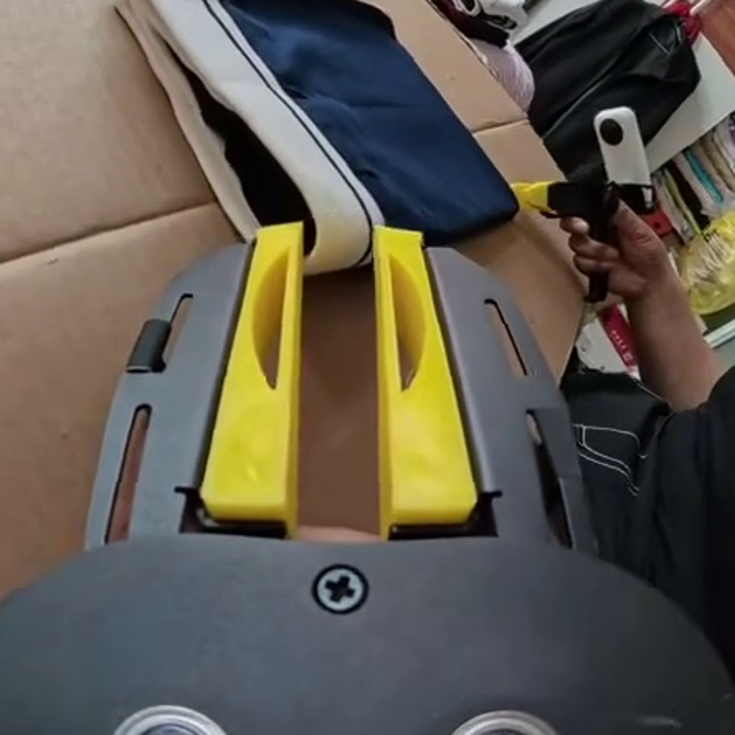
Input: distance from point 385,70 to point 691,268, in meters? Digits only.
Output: 2.115
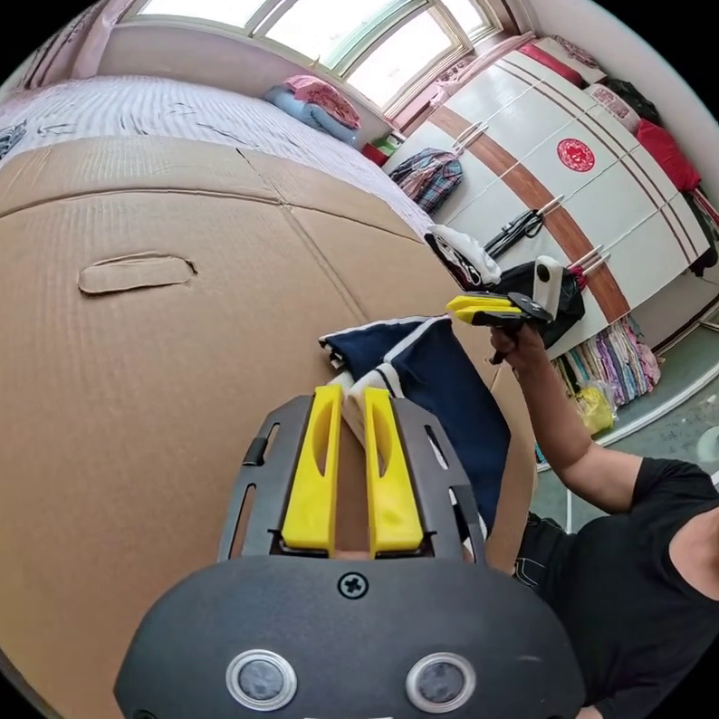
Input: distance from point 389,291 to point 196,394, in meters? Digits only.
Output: 0.398
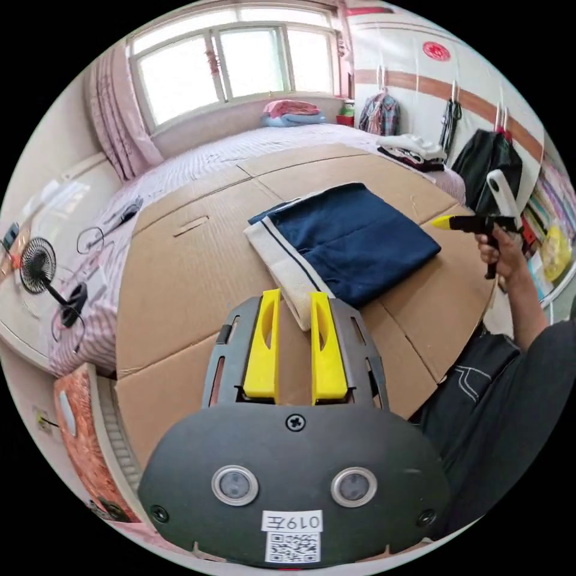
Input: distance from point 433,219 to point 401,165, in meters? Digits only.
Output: 0.510
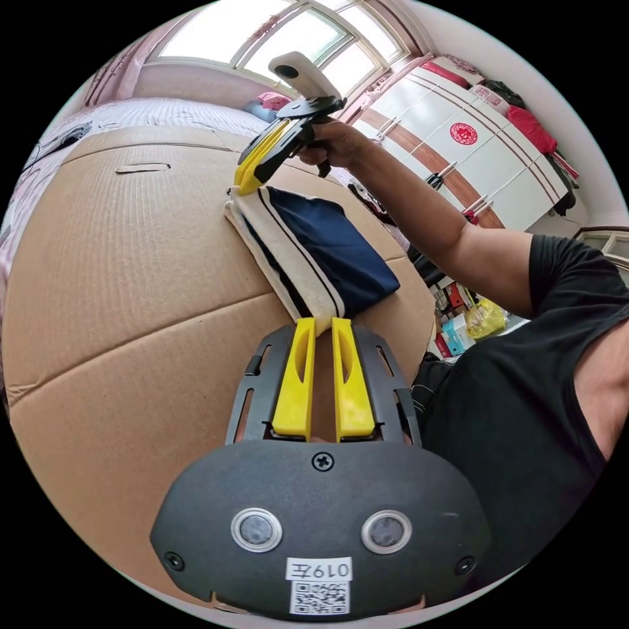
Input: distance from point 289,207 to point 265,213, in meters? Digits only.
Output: 0.085
